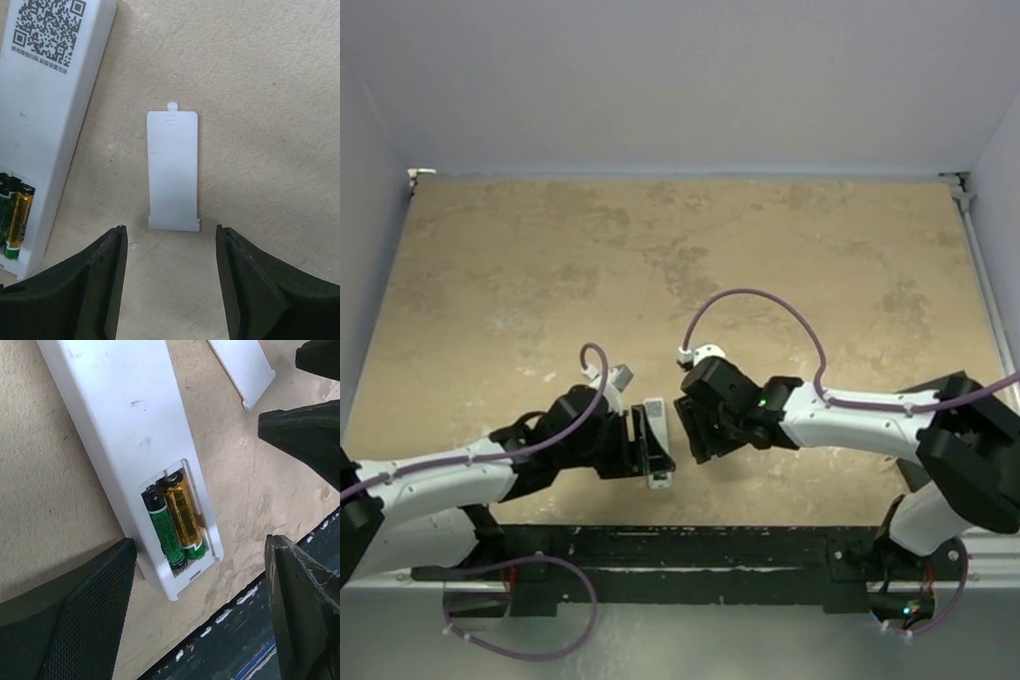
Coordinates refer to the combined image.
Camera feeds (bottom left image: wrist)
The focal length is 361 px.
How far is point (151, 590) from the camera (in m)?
0.176
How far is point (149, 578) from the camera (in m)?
0.158
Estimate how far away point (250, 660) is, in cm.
25.5
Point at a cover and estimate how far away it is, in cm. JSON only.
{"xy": [233, 341], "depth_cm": 16.9}
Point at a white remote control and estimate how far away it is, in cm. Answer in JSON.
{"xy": [116, 388], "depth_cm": 11.3}
